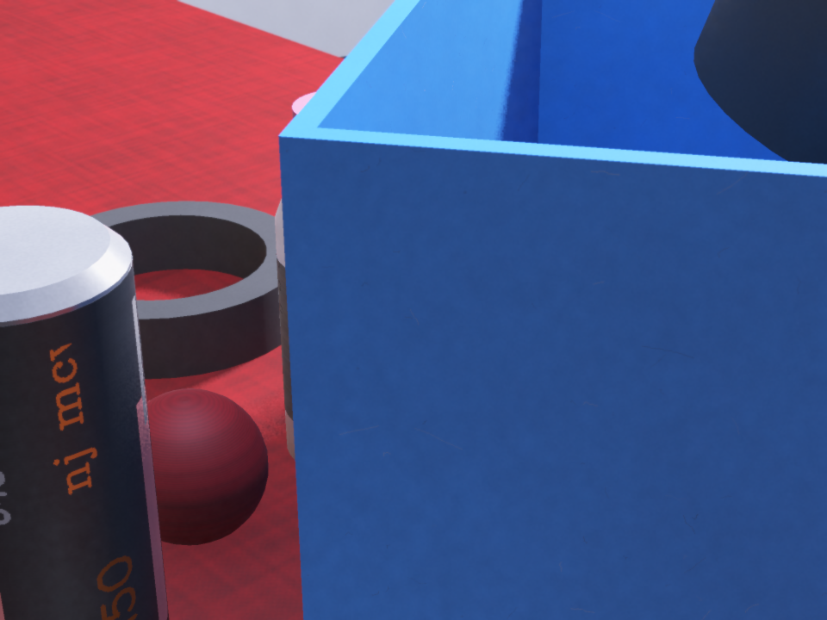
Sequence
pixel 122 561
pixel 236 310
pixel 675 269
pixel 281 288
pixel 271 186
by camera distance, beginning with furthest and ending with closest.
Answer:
pixel 271 186
pixel 236 310
pixel 281 288
pixel 122 561
pixel 675 269

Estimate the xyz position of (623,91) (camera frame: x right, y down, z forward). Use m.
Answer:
(0.077, -0.081, 0.562)

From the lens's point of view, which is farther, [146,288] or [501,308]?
[146,288]

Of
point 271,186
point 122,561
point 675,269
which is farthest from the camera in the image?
point 271,186

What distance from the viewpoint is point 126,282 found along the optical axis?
31.7cm

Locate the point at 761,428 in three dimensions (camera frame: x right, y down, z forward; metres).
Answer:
(0.064, 0.022, 0.279)

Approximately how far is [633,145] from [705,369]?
305 mm

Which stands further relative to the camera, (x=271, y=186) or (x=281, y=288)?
(x=271, y=186)

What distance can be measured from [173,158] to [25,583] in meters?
0.426

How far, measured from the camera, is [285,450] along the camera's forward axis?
19.56 inches

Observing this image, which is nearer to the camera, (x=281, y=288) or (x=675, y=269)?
(x=675, y=269)

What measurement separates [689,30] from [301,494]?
300mm

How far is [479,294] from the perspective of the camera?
0.917 ft

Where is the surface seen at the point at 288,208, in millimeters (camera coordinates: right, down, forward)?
(-23, -19, 280)

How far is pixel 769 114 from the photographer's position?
389 millimetres

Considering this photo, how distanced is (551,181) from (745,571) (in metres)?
0.087

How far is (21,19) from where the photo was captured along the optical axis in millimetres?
942

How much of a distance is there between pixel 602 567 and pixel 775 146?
5.50 inches

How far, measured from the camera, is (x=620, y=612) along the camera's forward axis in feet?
0.999

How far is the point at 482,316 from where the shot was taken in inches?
11.08

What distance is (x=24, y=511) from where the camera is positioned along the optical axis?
317mm

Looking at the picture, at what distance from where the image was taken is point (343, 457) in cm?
30.3
